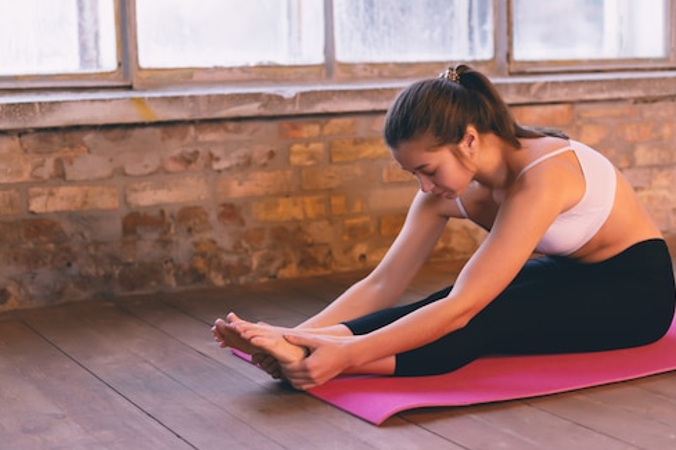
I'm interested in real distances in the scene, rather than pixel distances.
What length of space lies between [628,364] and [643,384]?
0.46 feet

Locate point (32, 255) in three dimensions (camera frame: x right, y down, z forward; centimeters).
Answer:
(-116, 12, 437)

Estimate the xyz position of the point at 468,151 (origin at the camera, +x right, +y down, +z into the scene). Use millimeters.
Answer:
(345, -194, 3036)

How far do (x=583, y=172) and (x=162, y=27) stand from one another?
2.18m

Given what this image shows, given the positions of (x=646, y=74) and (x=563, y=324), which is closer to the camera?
(x=563, y=324)

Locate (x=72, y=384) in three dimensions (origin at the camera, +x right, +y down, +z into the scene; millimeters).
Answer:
(-769, 462, 3335)

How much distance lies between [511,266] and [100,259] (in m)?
2.04

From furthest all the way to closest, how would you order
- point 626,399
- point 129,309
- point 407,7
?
point 407,7 → point 129,309 → point 626,399

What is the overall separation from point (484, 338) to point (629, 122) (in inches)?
107

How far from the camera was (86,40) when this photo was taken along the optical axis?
462 cm

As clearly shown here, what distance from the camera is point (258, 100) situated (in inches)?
183

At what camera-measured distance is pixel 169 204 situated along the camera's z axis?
4609 millimetres

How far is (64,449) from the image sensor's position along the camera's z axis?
8.97 feet

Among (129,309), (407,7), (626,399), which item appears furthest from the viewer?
(407,7)

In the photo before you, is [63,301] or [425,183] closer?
[425,183]

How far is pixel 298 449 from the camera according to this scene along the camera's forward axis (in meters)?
2.68

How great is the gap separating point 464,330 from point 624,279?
0.52m

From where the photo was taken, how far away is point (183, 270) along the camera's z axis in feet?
15.3

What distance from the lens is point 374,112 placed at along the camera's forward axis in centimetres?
497

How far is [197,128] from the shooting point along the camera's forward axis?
15.1 feet

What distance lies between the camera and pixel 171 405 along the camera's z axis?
3.10 m

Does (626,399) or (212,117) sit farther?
(212,117)

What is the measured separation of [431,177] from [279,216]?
6.14ft
